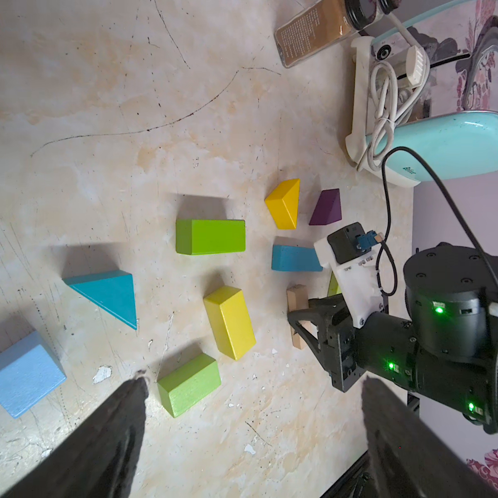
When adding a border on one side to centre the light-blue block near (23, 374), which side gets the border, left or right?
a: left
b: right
a
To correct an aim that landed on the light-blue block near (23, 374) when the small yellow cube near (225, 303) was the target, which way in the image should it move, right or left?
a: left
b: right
b
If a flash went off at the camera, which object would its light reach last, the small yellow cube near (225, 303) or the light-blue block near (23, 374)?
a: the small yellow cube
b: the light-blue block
a
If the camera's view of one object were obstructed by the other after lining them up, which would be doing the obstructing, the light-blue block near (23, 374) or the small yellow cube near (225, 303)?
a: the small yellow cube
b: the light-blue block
b
